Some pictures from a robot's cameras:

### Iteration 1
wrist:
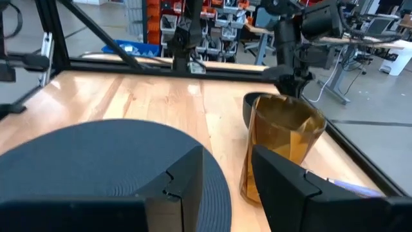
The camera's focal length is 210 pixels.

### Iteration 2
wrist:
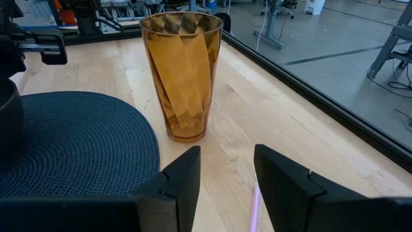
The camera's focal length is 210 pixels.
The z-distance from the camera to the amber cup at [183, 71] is 0.7 feet.
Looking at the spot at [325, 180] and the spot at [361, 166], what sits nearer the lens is the spot at [325, 180].
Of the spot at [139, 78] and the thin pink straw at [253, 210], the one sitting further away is the spot at [139, 78].
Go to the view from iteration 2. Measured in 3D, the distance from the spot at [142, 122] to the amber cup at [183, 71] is 0.5 feet.
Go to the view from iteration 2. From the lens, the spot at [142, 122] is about 1.1 feet away.
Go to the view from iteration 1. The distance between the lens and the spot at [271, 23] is 1.5 feet.
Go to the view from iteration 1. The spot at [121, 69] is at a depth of 2.1 feet.
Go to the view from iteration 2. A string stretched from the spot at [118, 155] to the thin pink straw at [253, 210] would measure 0.6 feet.
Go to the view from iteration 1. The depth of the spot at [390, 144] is 6.7 feet.
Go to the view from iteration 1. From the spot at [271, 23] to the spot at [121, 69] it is 1.5 feet.
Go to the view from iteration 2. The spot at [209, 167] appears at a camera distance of 0.9 feet.
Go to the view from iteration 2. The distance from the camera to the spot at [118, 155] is 0.9 feet.
